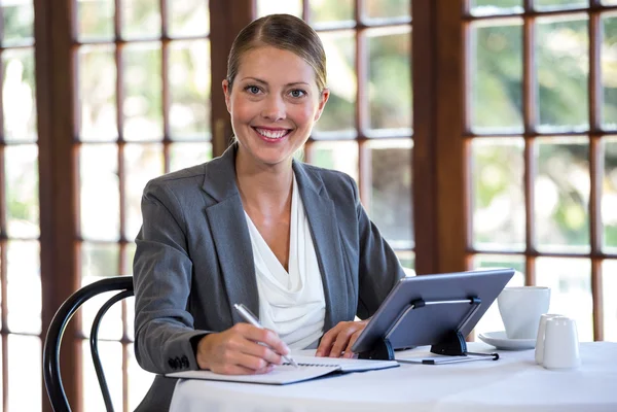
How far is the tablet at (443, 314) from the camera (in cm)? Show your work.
Edges: (351, 350), (514, 271)
Actual size ~ 20.9 cm
Size in the image = sqrt((514 - 351)**2 + (350 - 271)**2) = 181 px
Focal length ~ 1590 px
Distance from the camera = focal length * actual size / size in the image = 1590 * 20.9 / 181 = 183.6 cm
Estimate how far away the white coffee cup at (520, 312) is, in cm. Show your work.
Edges: (497, 303), (550, 303)
Actual size ~ 6.4 cm
Size in the image = 550 - 497 = 53 px
Distance from the camera = focal length * actual size / size in the image = 1590 * 6.4 / 53 = 192.0 cm
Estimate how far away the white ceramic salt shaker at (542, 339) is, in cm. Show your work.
Edges: (556, 314), (536, 363)
Actual size ~ 6.1 cm
Size in the image = sqrt((556 - 536)**2 + (363 - 314)**2) = 53 px
Distance from the camera = focal length * actual size / size in the image = 1590 * 6.1 / 53 = 183.0 cm
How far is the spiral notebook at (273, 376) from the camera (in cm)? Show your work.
Edges: (165, 376), (399, 364)
Actual size ~ 25.9 cm
Size in the image = sqrt((399 - 165)**2 + (376 - 364)**2) = 234 px
Distance from the camera = focal length * actual size / size in the image = 1590 * 25.9 / 234 = 176.0 cm
